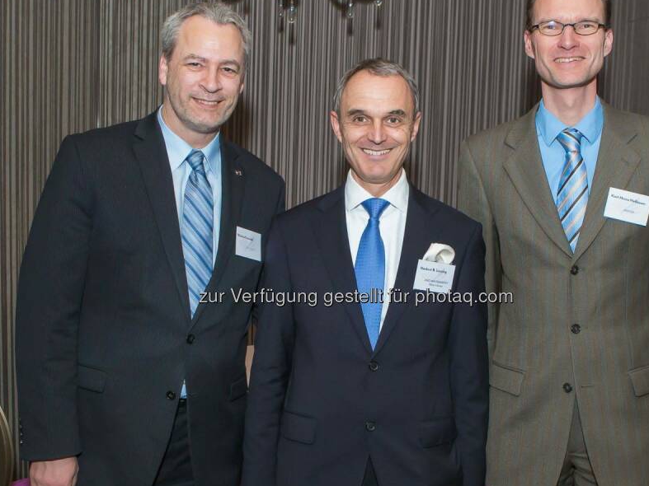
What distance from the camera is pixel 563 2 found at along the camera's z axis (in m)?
1.97

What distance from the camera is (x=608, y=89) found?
4.04 metres

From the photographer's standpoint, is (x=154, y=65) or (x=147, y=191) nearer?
(x=147, y=191)

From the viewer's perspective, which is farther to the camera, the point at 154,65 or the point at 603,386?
the point at 154,65

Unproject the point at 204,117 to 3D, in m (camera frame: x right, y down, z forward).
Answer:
(-0.32, -0.34, 2.07)

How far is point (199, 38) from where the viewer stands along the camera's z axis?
6.90ft

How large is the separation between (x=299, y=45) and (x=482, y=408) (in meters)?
2.95

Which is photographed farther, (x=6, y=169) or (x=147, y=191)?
(x=6, y=169)

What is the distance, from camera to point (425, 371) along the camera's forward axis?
72.9 inches

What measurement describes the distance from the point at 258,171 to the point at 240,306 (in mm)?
422

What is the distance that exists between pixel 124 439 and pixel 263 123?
8.79 feet

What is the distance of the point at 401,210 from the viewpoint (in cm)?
196

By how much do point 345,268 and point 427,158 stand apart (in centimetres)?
276

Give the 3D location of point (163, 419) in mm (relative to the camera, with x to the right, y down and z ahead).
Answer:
(-408, 450, 1970)

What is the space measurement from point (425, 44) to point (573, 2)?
2.52 meters

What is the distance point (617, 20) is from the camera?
13.1 feet

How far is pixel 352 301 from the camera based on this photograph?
1.85 meters

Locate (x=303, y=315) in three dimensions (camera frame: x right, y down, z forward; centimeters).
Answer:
(-5, 18, 188)

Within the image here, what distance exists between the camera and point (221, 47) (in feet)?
6.93

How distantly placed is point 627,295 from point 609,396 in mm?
262

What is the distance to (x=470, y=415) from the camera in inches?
74.8
